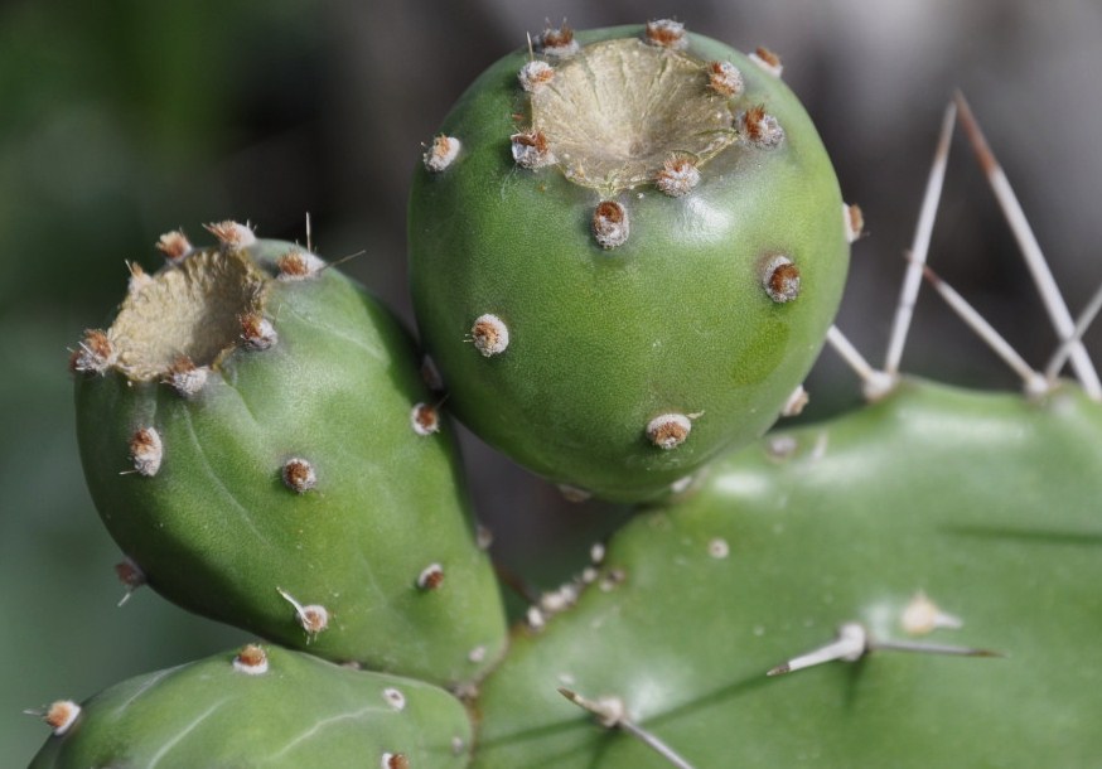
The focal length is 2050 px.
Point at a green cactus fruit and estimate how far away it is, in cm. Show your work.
Position in the image: (624, 252)
Endpoints: (575, 487), (677, 25)
Size in the image = √((677 - 575)² + (487 - 25)²) = 473 px
True size ≈ 4.2 cm
Depth = focal length × true size / size in the image = 2050 × 4.2 / 473 = 18.2 cm
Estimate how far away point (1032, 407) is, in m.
0.221
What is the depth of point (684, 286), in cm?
17.8
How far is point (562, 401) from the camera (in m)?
0.184
